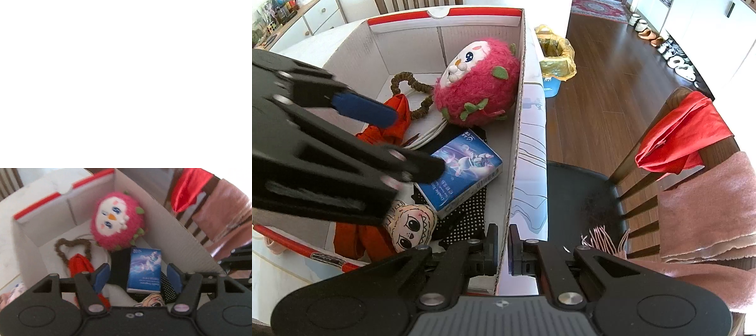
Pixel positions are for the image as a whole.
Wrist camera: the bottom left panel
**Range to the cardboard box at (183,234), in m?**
~0.198 meters.

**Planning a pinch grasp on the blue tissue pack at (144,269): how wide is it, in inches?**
~2.0 inches.

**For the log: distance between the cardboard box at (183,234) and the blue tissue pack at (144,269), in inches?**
~3.3 inches.

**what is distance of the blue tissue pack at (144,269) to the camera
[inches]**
~8.9 inches.

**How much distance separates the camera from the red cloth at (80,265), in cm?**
~20.7 centimeters.

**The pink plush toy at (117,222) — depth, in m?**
~0.215 meters.

